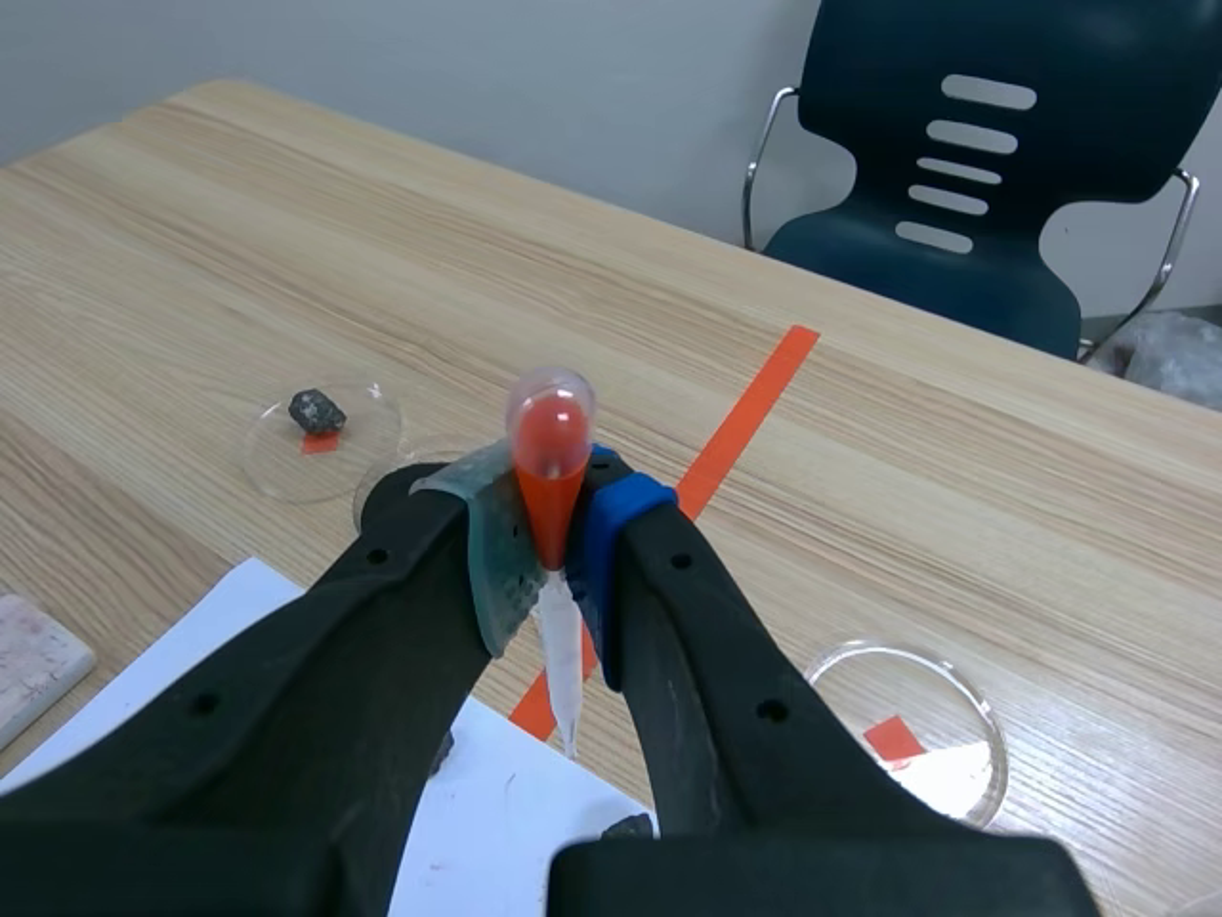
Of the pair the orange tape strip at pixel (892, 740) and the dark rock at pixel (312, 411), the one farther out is the dark rock.
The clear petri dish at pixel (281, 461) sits 16.8 inches from the camera.
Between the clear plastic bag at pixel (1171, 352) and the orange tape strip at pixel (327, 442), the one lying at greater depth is the clear plastic bag.
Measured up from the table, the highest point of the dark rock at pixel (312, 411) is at 0.9 inches.
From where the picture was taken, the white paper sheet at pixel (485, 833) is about 11.8 inches away.
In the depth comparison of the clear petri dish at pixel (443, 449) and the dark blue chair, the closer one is the clear petri dish.
